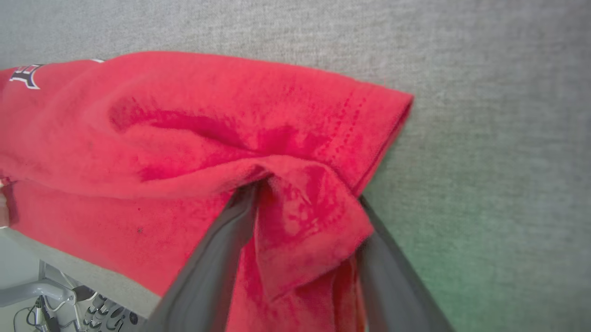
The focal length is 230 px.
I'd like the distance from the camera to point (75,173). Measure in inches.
About 5.7in.
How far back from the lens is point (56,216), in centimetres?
Its depth is about 15.8cm.
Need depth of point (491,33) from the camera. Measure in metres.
It's roughly 0.075m from the lens.
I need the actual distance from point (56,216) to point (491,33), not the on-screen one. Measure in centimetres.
Roughly 26.9cm in a straight line.
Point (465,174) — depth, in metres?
That's 0.079m.
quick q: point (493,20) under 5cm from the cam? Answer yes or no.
no
